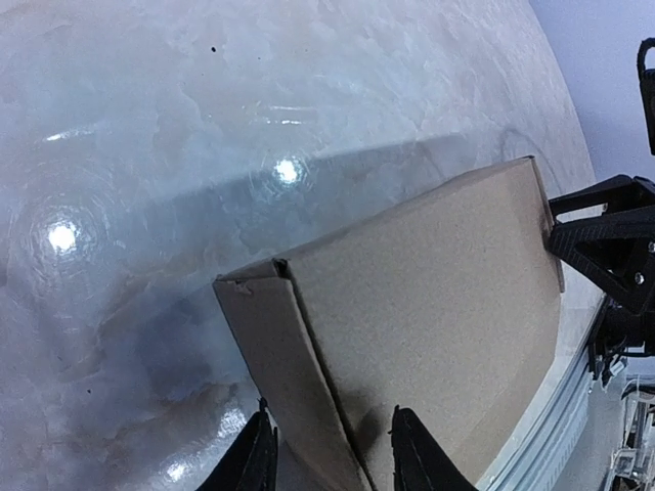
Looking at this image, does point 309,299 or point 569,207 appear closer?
point 309,299

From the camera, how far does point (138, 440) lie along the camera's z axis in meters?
0.104

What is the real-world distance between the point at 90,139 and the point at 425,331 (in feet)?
0.435

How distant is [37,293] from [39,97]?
0.071 metres

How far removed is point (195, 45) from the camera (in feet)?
0.436

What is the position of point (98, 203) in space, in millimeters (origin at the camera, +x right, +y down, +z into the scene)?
(-79, -15, 107)

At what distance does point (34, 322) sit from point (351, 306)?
10.3 cm

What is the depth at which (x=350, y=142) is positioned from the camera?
176 mm

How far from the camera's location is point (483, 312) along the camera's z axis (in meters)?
0.131

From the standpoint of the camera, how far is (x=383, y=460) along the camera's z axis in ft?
0.303

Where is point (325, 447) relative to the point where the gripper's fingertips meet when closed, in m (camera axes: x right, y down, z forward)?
(-0.002, 0.011, 0.004)

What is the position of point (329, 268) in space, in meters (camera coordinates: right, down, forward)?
(0.000, 0.005, 0.089)

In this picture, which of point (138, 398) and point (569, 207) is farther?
point (569, 207)

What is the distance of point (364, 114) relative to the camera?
0.184 meters

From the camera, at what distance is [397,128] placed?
0.648 ft

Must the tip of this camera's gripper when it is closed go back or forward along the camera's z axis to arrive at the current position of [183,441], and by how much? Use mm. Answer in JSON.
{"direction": "forward", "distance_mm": 19}

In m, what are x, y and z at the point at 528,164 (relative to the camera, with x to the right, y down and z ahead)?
(0.114, -0.047, 0.181)

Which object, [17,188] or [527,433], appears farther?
[527,433]

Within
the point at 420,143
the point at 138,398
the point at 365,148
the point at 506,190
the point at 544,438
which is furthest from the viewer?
the point at 544,438

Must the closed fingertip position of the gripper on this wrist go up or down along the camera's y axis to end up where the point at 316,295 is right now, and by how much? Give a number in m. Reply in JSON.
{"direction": "up", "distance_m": 0.039}

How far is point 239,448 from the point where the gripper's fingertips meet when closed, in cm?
3.1

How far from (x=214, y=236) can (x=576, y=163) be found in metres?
0.513

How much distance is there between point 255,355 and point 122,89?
4.38 inches

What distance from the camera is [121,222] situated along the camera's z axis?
11.2 centimetres

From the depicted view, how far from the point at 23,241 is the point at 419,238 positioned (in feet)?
0.431

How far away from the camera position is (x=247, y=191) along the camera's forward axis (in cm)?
14.1

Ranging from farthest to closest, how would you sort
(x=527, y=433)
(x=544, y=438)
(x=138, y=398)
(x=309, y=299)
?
(x=544, y=438), (x=527, y=433), (x=138, y=398), (x=309, y=299)
